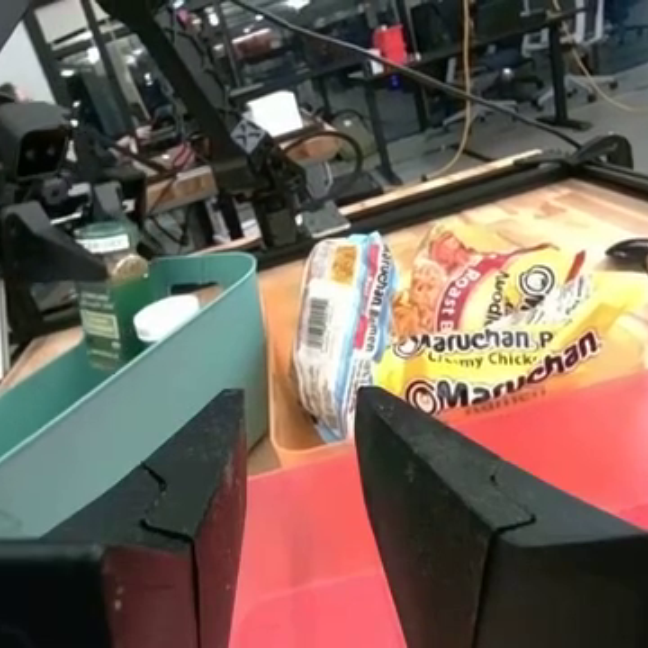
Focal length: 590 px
Report fingertip-to-jar @ x=112, y=296 range.
13.3 inches
